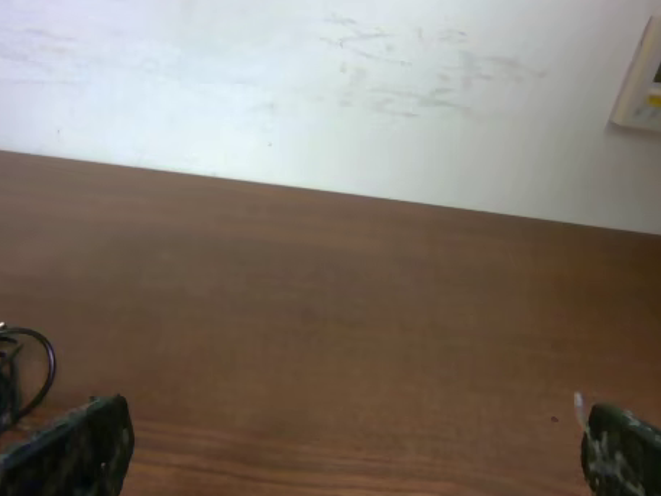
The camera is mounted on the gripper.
Prompt: From the camera, how far is the spot at (612, 420)? Reply in plain English.
Response: Looks like 8.1cm.

Prompt: From the camera, how far is the spot at (305, 35)? Reply in plain English.
Response: Looks like 54.1cm.

Prompt: From the camera, how far is the spot at (214, 156)? Reply in plain English.
Response: Looks like 61.6cm.

Prompt: From the camera, how far is the spot at (540, 16)? Reply in plain English.
Response: Looks like 50.7cm.

Prompt: From the camera, how far is the spot at (230, 318)? Reply in plain English.
Response: Looks like 38.2cm.

Prompt: From the camera, how far is the spot at (363, 262)? Reply in plain English.
Response: Looks like 47.7cm.

Prompt: what depth is the spot at (263, 340) at
Reply in plain English.
Response: Roughly 36.3cm.

